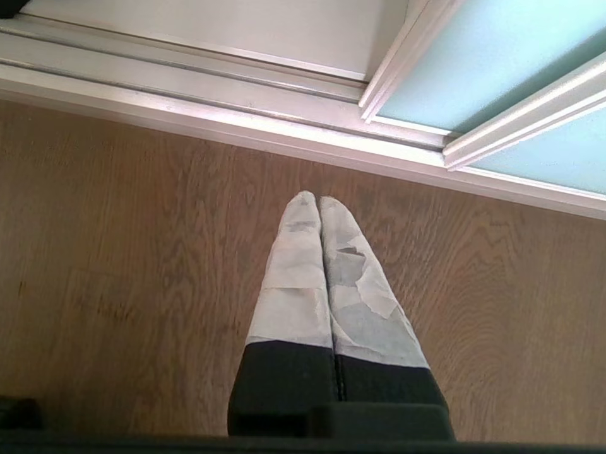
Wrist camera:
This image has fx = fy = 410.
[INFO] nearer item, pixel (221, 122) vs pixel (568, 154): Pixel (568, 154)
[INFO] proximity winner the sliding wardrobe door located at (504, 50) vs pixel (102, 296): The sliding wardrobe door located at (504, 50)
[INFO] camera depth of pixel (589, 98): 287 mm
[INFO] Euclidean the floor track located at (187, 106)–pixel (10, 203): 282 mm
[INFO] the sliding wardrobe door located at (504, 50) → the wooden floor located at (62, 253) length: 550 mm
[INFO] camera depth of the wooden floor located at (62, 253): 529 mm
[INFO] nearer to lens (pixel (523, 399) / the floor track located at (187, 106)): The floor track located at (187, 106)
